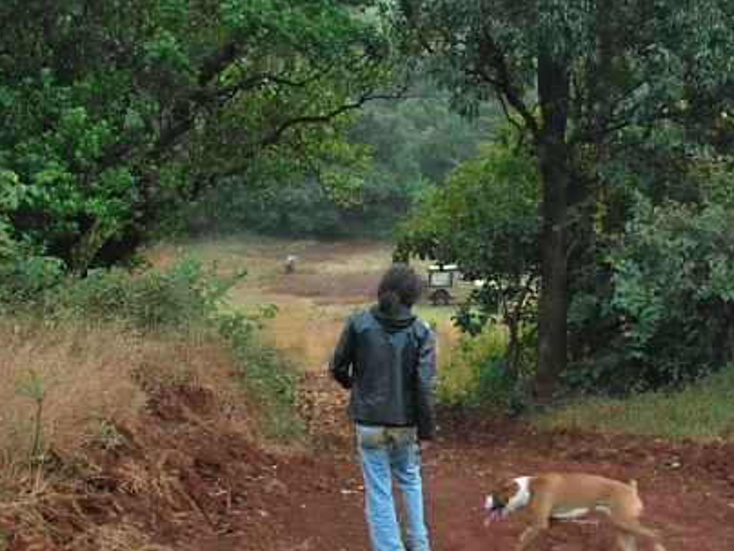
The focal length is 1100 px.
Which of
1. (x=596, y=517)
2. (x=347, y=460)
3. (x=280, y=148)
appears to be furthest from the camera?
(x=280, y=148)

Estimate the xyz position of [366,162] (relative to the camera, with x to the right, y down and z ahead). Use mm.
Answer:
(-9, -2191, 21516)

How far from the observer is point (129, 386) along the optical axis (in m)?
8.71

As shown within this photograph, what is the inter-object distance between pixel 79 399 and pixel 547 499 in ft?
10.9

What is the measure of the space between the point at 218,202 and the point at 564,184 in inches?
240

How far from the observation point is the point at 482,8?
14619 mm

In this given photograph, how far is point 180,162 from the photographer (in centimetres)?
1637

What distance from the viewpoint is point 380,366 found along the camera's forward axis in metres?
6.63

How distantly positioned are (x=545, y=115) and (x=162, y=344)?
26.3 ft

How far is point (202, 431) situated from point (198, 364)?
1.68 m

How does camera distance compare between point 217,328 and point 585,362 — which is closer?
point 217,328

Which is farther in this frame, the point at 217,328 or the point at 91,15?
the point at 91,15

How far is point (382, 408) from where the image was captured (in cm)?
659

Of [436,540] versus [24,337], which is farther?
[24,337]

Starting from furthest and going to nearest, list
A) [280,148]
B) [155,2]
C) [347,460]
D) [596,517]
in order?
[280,148] → [155,2] → [347,460] → [596,517]

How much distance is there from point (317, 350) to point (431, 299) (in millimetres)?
6031

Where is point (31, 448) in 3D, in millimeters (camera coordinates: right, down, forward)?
(-2051, 1060, 6810)

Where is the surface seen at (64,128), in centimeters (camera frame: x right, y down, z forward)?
(-382, -186, 1418)

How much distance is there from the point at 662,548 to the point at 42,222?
1030cm

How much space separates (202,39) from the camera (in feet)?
49.7

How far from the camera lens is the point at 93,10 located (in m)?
15.1

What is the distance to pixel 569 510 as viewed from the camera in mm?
6684

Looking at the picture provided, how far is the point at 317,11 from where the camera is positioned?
15.0 meters
